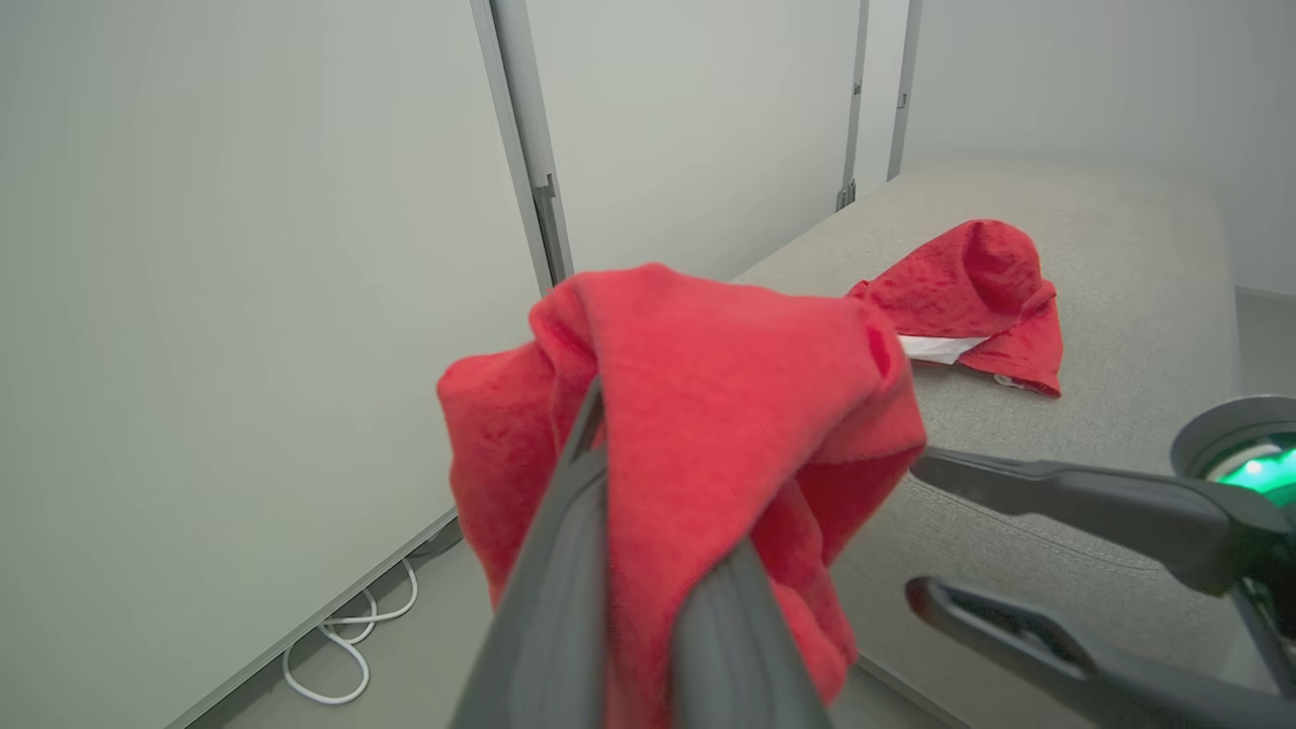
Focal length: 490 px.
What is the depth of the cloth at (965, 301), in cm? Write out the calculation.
True size ≈ 12.1 cm
Opposite edges: (950, 358), (989, 219)
Size in the image = √((989 - 950)² + (358 - 219)²) = 144 px
Distance = focal length · true size / size in the image = 490 · 12.1 / 144 = 41.2 cm
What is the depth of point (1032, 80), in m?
1.021
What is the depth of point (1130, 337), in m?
0.451
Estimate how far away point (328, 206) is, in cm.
51.0
